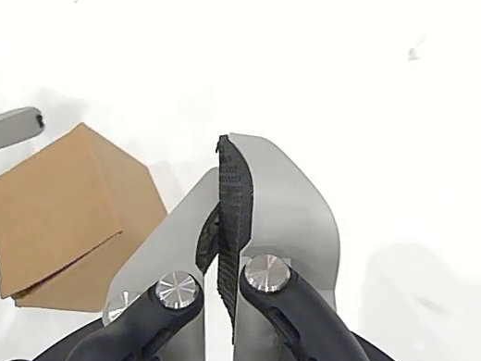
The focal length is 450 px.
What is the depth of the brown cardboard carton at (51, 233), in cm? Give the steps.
Physical span: about 11.0 cm
Edge pixels: (8, 297), (112, 145)
Apparent span = sqrt((112 - 8)^2 + (297 - 145)^2) = 184 px
Depth = focal length * physical span / apparent span = 450 * 11.0 / 184 = 26.9 cm
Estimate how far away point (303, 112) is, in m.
0.313
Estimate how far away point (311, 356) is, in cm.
7.0
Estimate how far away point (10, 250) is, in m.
0.273
